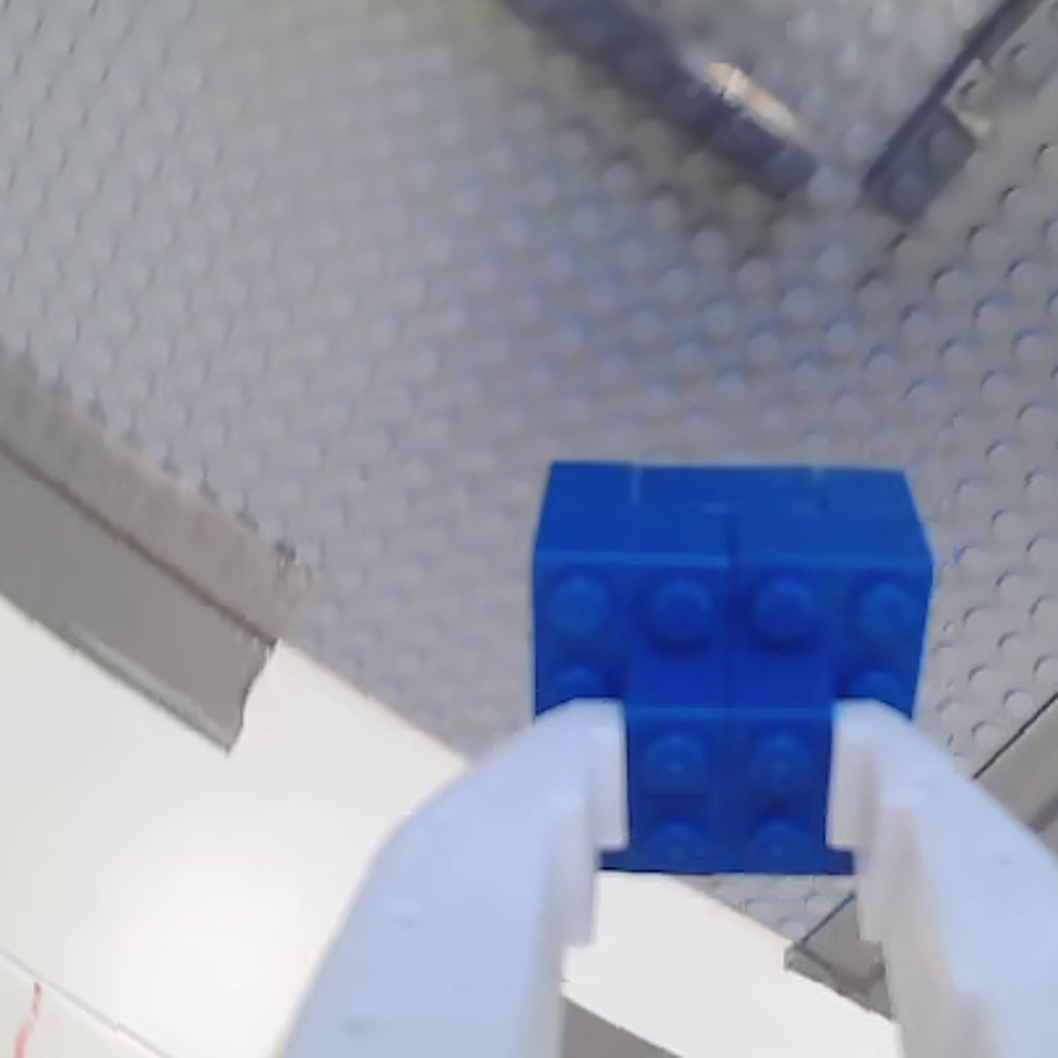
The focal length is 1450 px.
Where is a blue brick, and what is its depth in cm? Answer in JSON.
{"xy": [730, 602], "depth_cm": 12.0}
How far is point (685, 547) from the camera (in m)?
0.12
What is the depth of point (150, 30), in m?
0.20
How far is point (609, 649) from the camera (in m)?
0.12
